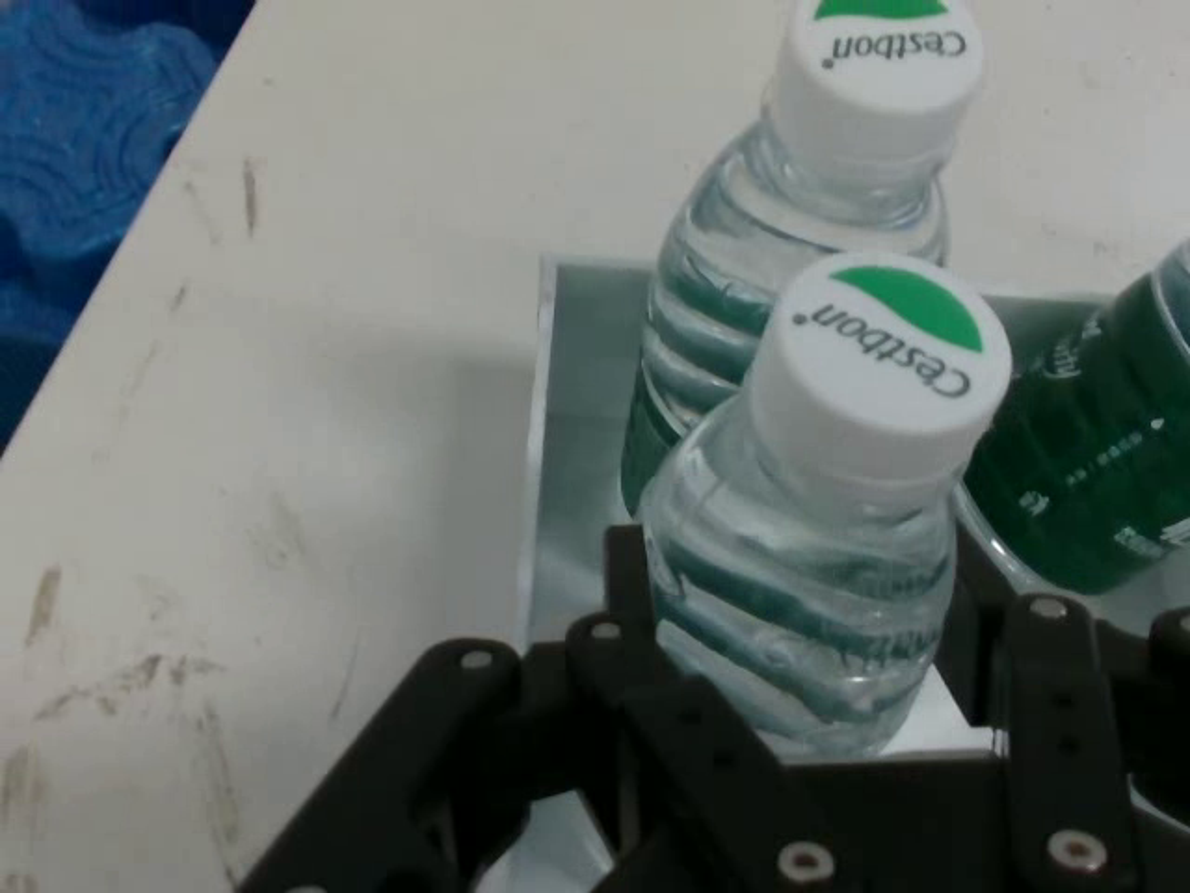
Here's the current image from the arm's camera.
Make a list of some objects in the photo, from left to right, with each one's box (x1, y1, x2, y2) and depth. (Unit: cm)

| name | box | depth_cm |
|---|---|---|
| blue plastic object | [0, 0, 216, 313] | 44.9 |
| clear plastic tray | [506, 260, 1099, 893] | 30.6 |
| green can | [965, 242, 1190, 595] | 26.8 |

